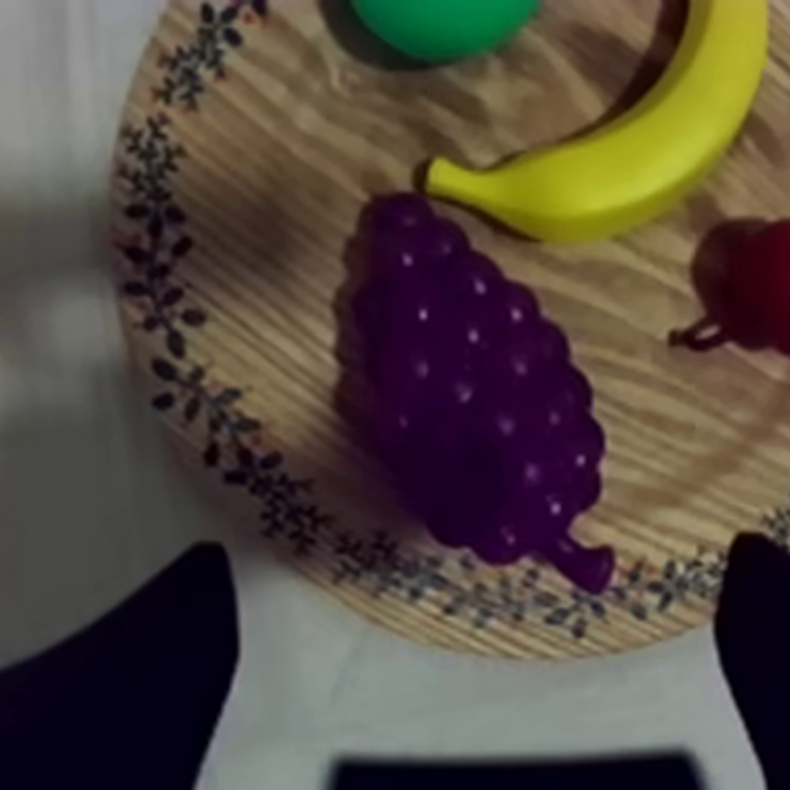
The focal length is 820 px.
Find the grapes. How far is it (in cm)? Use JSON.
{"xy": [482, 398], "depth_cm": 23.7}
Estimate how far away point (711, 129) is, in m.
0.255
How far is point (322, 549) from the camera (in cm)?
27.1
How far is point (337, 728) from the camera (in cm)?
28.9
